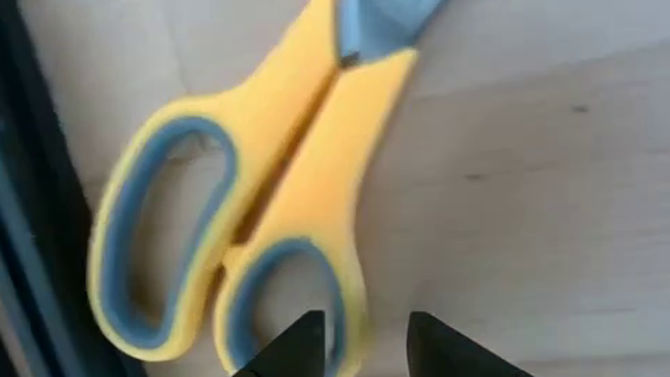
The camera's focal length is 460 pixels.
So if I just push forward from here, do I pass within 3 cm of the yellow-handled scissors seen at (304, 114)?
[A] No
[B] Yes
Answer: [A]
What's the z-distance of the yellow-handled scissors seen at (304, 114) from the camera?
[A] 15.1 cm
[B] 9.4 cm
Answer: [B]
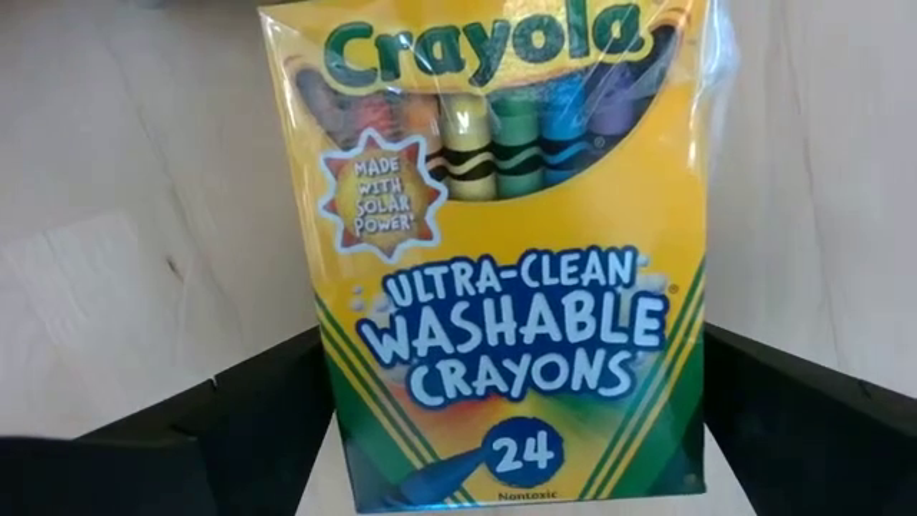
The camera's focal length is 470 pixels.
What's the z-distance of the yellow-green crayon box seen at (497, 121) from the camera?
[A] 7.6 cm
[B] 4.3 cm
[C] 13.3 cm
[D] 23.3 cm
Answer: [A]
